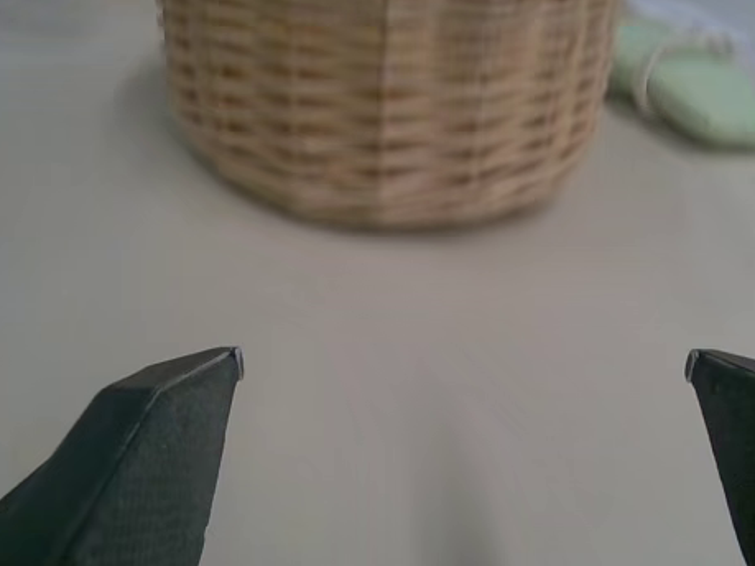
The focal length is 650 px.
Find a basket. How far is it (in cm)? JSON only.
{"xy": [389, 73], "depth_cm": 22.5}
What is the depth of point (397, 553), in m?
0.158
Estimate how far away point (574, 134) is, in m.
0.272
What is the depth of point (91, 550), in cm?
5.7
